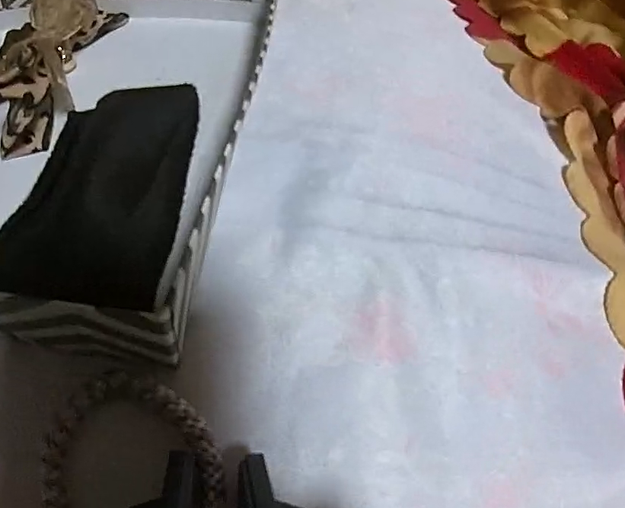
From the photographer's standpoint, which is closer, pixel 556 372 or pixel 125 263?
pixel 125 263

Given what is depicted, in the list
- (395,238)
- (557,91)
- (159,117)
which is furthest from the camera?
(557,91)

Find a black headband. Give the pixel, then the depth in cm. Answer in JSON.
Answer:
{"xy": [108, 193], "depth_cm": 11.9}

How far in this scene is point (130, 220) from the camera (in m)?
0.123

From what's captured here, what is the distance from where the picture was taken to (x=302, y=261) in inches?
6.42

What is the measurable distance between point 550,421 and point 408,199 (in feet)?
0.332

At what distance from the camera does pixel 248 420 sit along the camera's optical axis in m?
0.128

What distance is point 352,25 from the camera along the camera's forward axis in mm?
283

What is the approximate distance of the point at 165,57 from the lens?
22.9 cm

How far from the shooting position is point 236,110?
206 millimetres

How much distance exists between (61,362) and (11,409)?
2.3cm

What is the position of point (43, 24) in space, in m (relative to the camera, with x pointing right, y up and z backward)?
(-0.127, 0.128, -0.193)

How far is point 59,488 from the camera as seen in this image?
0.104 meters

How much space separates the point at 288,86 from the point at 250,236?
0.101 meters

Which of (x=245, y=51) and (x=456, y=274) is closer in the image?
(x=456, y=274)

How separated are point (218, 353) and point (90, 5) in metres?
0.214

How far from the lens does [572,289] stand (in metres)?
0.180

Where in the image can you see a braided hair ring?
(108,405)

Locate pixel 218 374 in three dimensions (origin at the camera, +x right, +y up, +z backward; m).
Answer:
(-0.028, -0.036, -0.134)
